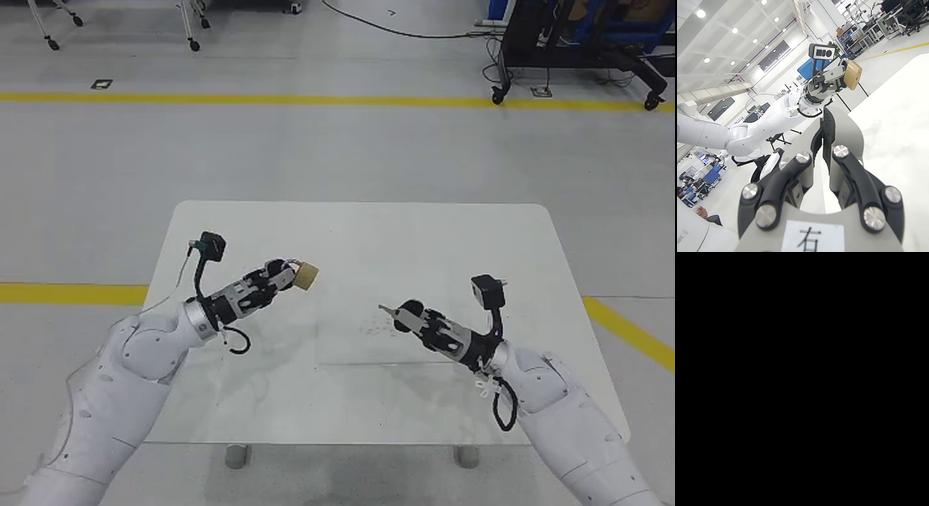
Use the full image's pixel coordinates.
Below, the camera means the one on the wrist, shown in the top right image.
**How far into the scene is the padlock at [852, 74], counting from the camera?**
27.6 centimetres

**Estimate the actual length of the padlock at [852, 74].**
4.6 centimetres

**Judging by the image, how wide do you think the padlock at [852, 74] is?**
3.1 centimetres

